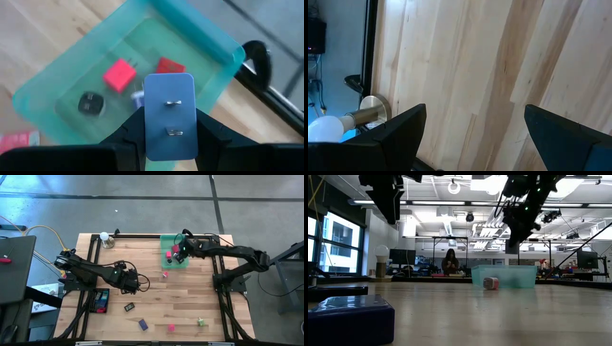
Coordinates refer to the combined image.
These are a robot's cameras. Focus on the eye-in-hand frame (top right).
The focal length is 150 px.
how far is the white ball lamp located at x=327, y=129 in front of gripper along the direction its pointing
A) 14.9 cm
B) 7.3 cm
-> A)
quick check: the white ball lamp located at x=327, y=129 left or right of the tool tip
A) right
B) left
-> B)
